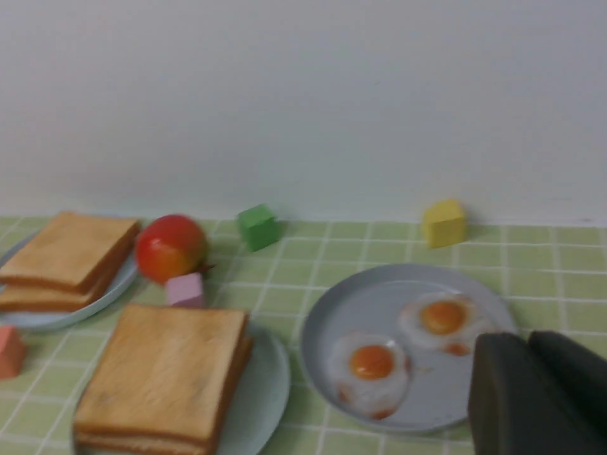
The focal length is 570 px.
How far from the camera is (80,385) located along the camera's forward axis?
0.540 m

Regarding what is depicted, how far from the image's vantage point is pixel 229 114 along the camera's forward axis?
0.631m

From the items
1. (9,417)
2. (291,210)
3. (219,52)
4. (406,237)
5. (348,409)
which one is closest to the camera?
(348,409)

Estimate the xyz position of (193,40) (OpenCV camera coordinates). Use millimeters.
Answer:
(-112, -190, 587)

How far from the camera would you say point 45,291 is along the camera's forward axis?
622 mm

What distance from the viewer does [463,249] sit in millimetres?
609

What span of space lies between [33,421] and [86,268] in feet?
0.553

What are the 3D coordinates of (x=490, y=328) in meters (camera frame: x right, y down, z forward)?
(0.164, 0.089, 0.507)

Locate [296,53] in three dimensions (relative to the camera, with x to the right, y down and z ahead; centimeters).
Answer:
(-0.7, -17.2, 57.0)

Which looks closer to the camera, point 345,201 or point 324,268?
point 324,268

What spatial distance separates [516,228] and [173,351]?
380 mm

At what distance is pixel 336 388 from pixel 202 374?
0.113 metres

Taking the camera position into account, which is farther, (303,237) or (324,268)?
(303,237)

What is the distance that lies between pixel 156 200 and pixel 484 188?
15.74 inches

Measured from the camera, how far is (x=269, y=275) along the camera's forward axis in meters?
0.622

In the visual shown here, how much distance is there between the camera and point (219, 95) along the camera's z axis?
2.036ft

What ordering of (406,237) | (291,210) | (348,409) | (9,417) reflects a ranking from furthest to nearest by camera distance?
(291,210) > (406,237) > (9,417) > (348,409)

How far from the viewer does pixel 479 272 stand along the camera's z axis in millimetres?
578

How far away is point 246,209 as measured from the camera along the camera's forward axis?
709 mm

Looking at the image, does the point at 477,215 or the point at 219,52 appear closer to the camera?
the point at 219,52

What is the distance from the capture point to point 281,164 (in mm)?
656

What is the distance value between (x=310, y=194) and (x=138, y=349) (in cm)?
27.5

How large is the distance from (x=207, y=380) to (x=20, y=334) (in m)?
0.264
